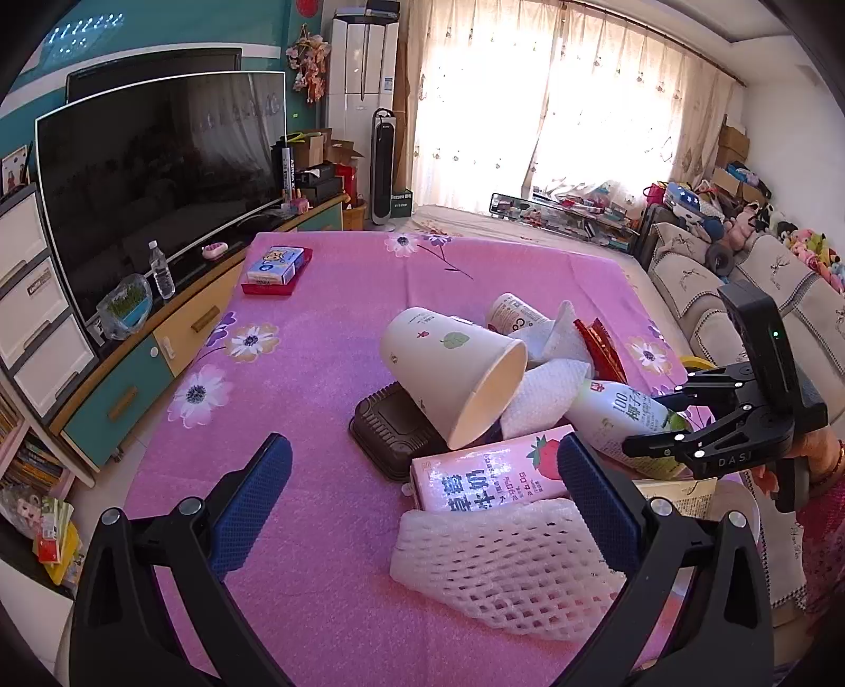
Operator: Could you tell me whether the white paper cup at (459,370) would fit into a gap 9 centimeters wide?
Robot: yes
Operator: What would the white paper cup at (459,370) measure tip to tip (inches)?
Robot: ~3.7 inches
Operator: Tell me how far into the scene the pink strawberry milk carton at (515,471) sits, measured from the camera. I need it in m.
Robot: ~0.187 meters
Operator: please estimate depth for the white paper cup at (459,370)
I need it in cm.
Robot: ~18.3 centimeters
